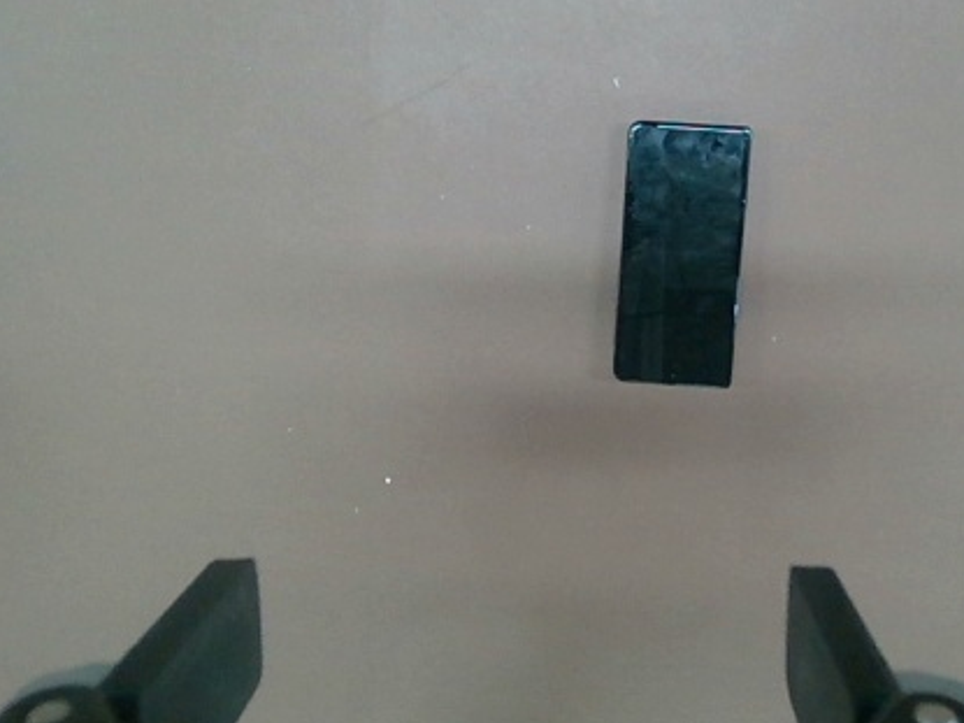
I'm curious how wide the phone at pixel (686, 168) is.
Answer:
69 mm
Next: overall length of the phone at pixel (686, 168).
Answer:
155 mm
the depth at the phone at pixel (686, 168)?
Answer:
529 mm
